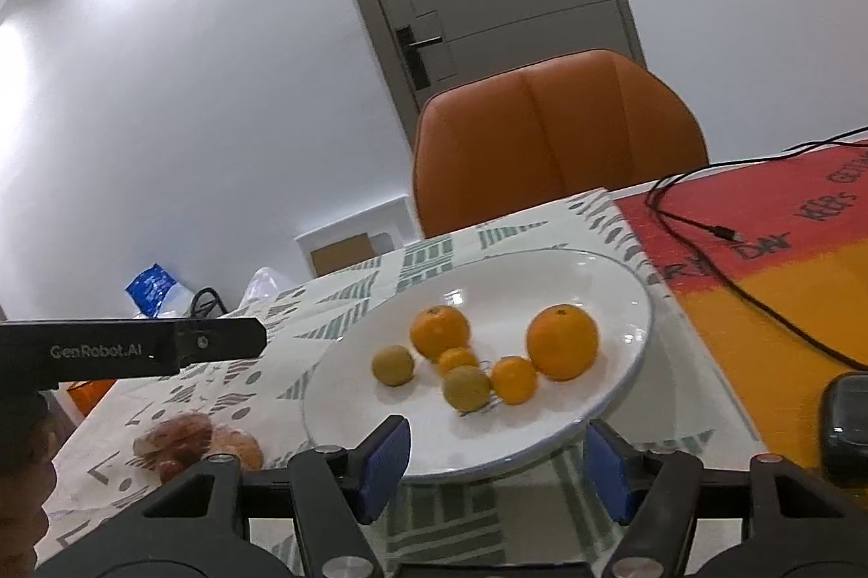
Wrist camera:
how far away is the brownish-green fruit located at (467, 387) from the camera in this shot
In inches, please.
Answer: About 10.2in from the camera.
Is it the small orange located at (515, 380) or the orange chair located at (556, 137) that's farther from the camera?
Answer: The orange chair is the farther one.
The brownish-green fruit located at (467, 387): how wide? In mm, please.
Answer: It's about 27mm across.
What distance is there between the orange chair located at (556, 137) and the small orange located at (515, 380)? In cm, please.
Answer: My estimate is 62.5cm.
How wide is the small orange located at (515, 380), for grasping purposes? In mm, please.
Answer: I'd say 24mm.
